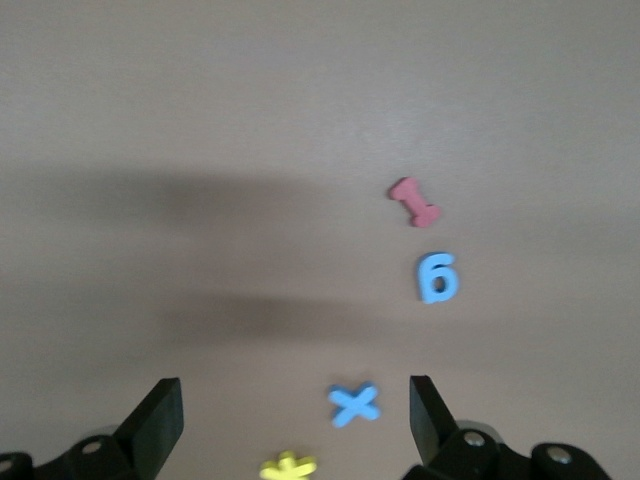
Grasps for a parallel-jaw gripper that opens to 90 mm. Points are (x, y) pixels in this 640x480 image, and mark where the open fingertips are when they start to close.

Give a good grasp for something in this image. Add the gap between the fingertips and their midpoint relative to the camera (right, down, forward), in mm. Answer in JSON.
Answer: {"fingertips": [[401, 283], [467, 268]], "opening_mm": 46, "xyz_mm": [75, 23, 258]}

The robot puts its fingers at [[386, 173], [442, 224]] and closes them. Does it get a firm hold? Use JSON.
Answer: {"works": true}

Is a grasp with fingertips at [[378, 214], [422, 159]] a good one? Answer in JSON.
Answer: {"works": true}

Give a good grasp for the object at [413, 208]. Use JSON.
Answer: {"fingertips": [[389, 163], [434, 239]]}

